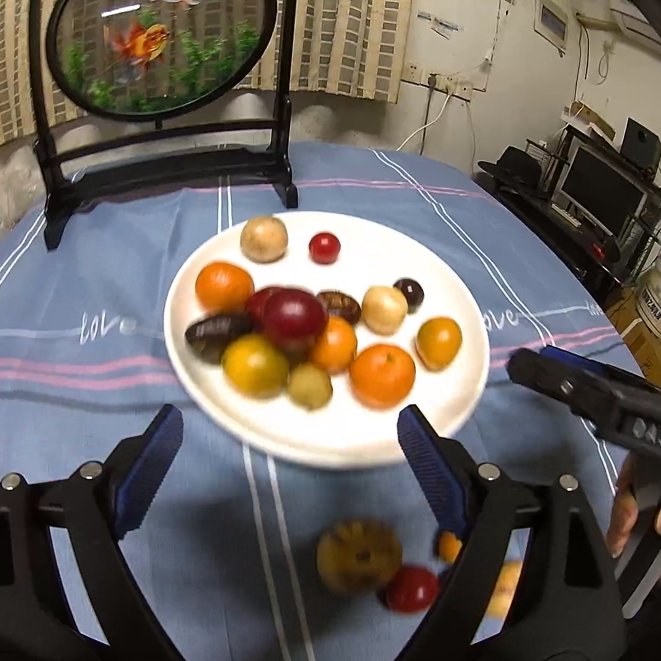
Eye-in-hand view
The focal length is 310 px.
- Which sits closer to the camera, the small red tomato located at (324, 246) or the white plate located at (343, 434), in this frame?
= white plate
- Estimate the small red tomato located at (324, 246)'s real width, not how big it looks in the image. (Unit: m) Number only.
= 0.030
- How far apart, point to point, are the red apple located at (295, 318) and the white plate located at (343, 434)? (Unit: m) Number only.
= 0.082
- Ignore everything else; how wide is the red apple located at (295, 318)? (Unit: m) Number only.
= 0.036
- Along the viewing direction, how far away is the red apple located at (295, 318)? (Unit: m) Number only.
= 0.174
